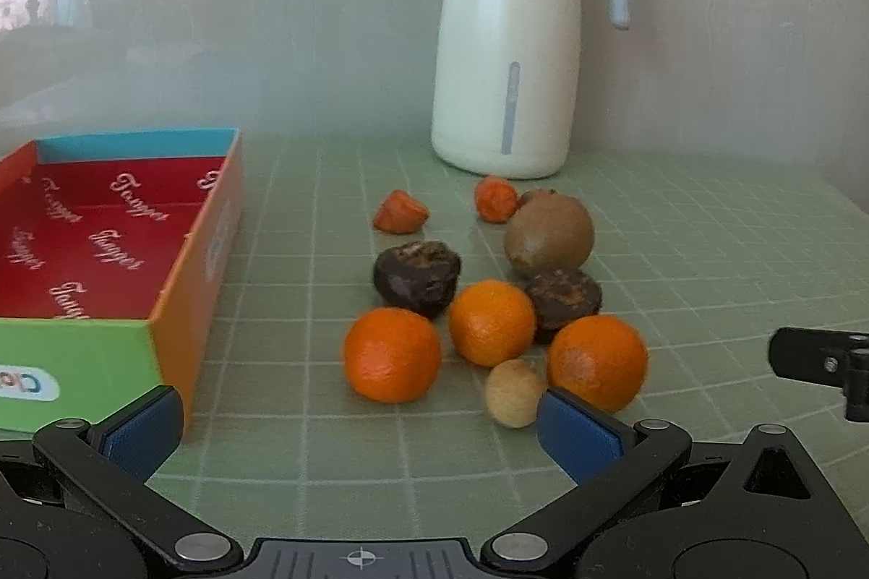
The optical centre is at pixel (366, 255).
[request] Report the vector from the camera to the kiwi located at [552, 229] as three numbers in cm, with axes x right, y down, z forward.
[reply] 10.4, -1.8, 28.3
